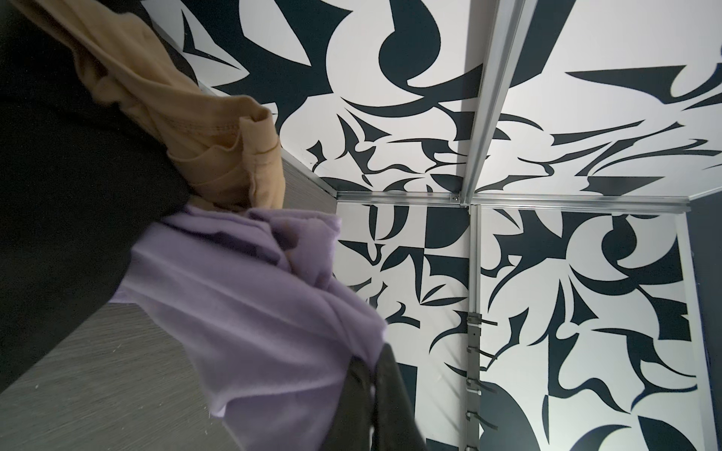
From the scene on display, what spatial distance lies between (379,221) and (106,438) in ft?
2.295

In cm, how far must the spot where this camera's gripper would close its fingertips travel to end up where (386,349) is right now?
1.2

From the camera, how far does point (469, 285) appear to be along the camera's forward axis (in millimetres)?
742

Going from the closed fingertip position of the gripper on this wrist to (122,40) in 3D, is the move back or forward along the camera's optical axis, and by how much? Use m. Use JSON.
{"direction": "forward", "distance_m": 0.039}

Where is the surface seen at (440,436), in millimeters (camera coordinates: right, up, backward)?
(194, -569, -693)

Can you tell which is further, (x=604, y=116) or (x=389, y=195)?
(x=389, y=195)

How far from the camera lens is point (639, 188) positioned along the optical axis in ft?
1.994

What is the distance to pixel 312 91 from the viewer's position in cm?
39.8

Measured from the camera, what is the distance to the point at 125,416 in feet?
0.972

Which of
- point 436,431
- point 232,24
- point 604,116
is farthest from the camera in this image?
point 436,431

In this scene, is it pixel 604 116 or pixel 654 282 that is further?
pixel 654 282

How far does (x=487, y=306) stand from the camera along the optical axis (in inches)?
28.54

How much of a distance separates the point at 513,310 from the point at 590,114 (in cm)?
51.5

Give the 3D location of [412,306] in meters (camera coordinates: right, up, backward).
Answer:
(0.134, -0.261, -0.779)

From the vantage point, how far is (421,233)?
816 mm

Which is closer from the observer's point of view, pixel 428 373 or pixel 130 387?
pixel 130 387

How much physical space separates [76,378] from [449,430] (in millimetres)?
782

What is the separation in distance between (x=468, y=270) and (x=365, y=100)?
56.6 centimetres

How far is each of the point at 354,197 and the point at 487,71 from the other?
634 millimetres

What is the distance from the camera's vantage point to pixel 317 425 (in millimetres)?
94

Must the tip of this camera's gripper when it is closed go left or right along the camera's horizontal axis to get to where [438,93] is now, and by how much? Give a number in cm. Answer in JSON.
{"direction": "right", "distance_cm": 10.3}

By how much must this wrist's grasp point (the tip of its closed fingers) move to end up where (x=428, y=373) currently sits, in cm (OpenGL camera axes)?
(17.0, -37.6, -63.7)

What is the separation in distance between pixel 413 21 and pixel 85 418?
523mm

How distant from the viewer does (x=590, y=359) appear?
0.639 m

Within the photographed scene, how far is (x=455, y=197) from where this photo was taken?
0.782 meters

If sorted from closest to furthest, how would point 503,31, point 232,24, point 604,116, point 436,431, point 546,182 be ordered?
point 503,31 < point 232,24 < point 604,116 < point 546,182 < point 436,431

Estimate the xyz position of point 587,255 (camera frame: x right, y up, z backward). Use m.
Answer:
(0.591, -0.102, -0.686)
